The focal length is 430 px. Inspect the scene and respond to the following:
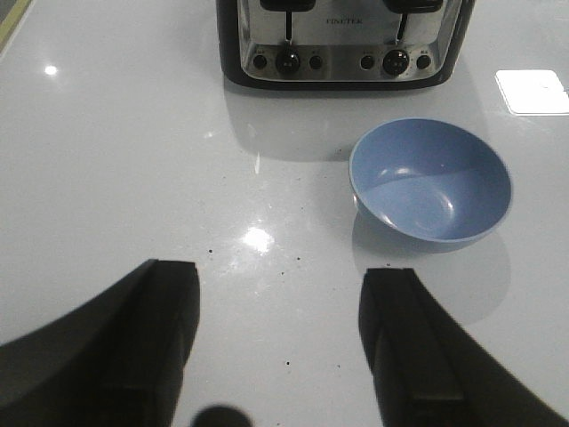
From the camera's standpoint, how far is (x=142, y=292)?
99mm

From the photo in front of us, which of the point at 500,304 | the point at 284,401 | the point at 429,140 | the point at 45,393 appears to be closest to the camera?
the point at 45,393

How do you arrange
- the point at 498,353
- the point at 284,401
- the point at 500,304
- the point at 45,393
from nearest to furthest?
the point at 45,393 → the point at 284,401 → the point at 498,353 → the point at 500,304

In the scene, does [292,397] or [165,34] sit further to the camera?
[165,34]

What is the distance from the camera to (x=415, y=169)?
16.89 inches

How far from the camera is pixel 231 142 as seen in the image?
464 millimetres

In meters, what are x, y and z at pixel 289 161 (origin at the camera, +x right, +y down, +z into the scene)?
(0.004, -0.033, 0.449)

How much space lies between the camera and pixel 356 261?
1.249ft

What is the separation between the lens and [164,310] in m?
0.094

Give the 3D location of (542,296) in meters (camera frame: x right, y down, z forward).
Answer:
(0.212, 0.085, 0.362)

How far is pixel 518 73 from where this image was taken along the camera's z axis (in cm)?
53.5

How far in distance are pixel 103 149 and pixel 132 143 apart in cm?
3.0

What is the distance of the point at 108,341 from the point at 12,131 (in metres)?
0.478

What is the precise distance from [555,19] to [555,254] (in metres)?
0.389

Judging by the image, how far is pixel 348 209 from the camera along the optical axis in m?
0.414

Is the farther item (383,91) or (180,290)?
(383,91)

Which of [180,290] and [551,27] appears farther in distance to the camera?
[551,27]

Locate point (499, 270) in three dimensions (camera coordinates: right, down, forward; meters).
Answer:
(0.184, 0.066, 0.377)

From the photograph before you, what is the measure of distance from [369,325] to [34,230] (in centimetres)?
38.4

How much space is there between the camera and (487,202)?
37.3 cm

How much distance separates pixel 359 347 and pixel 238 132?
0.829 ft

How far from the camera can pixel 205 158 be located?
1.475 feet

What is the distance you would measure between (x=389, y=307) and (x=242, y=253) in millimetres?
296
